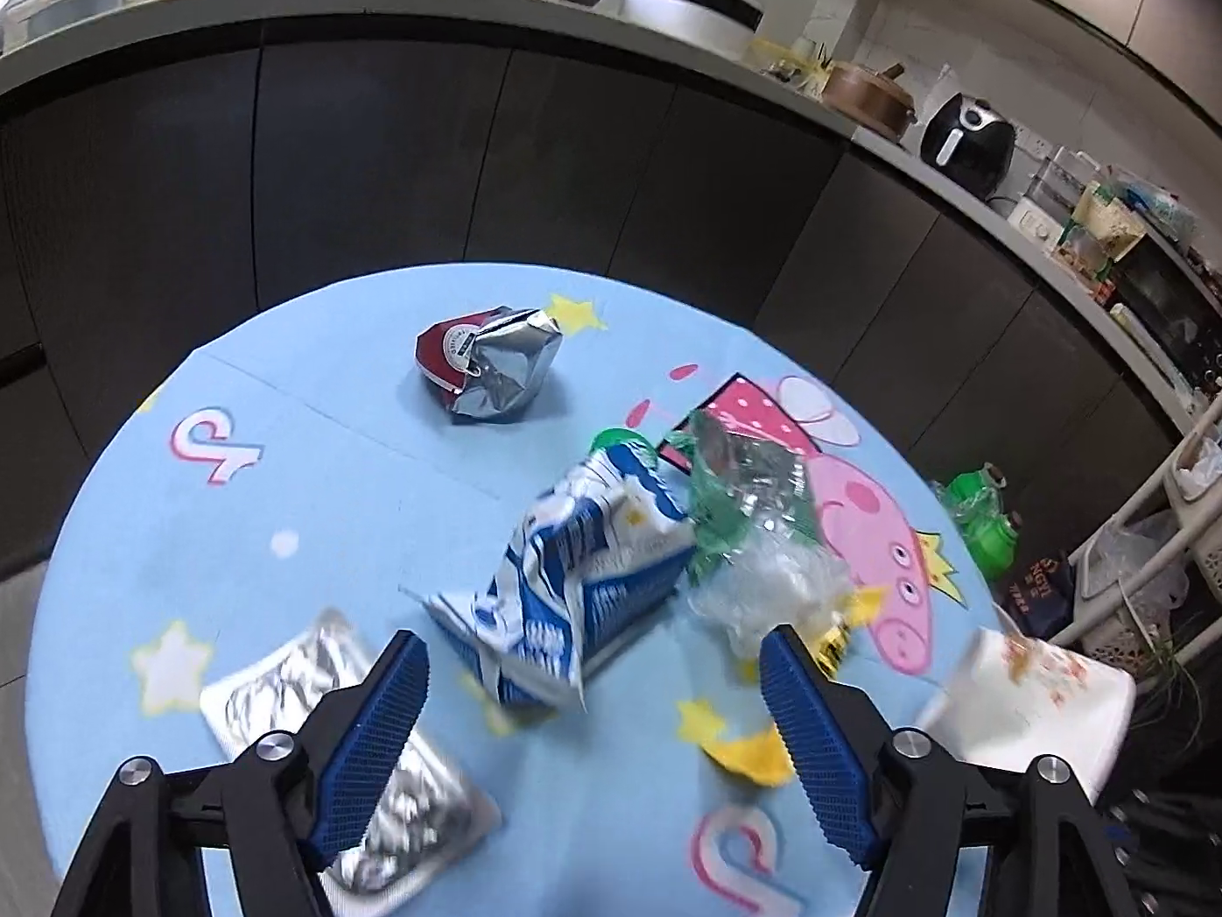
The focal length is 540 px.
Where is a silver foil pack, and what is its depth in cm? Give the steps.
Location: (488, 363)
Opposite edges: (429, 380), (558, 346)
Span in pixels = sqrt((558 - 429)^2 + (380 - 346)^2) = 133 px
Real span ≈ 6.9 cm
Distance = focal length * real span / span in pixels = 540 * 6.9 / 133 = 28.0 cm
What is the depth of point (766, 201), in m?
1.13
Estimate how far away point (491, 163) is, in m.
0.68
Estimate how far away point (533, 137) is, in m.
0.68
